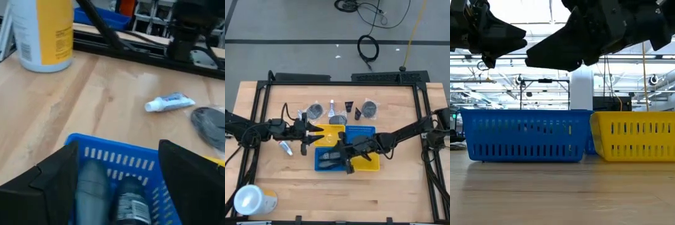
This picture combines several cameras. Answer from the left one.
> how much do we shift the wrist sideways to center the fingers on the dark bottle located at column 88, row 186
2.0 cm left
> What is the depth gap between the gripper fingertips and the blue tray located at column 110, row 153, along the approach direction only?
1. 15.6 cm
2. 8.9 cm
2. 8.9 cm
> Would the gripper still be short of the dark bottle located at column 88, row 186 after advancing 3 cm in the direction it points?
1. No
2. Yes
2. Yes
